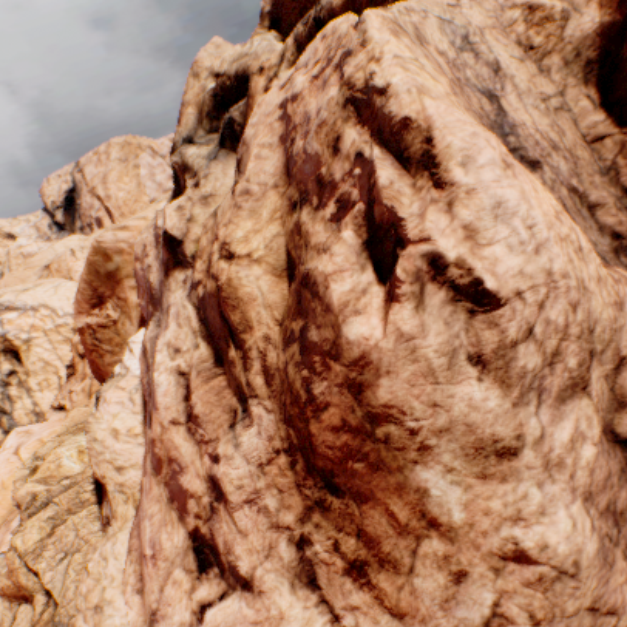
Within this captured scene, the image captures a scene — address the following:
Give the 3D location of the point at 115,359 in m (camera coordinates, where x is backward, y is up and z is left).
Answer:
(-10.65, -1.02, 4.02)

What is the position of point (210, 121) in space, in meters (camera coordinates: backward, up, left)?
(-8.41, 2.89, 1.53)

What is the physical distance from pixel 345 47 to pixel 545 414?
125 inches

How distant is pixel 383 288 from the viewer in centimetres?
318

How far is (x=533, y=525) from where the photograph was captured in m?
2.76

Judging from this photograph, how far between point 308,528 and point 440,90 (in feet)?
10.7

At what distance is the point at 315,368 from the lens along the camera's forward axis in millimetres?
3415

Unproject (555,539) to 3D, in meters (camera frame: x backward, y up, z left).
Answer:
(-2.73, -1.39, -1.48)

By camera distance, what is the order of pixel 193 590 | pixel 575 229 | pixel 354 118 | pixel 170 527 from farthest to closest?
pixel 170 527 > pixel 193 590 > pixel 354 118 > pixel 575 229

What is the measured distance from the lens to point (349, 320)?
3167mm

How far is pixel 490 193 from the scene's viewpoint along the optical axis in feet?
9.52

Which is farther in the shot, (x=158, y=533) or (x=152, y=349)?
(x=152, y=349)

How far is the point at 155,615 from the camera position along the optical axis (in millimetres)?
4463

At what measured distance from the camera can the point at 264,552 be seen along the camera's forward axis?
3.78 m

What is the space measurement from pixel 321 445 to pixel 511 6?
166 inches

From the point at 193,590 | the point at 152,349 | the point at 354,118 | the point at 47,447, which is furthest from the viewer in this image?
the point at 47,447

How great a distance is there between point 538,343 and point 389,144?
1.63m

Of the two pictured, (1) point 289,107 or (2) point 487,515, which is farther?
(1) point 289,107

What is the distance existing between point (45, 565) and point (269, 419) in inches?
262

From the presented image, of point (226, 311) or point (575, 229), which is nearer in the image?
point (575, 229)

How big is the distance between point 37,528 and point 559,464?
880cm

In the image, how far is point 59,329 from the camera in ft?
143

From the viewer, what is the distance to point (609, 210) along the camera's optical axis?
3888 millimetres
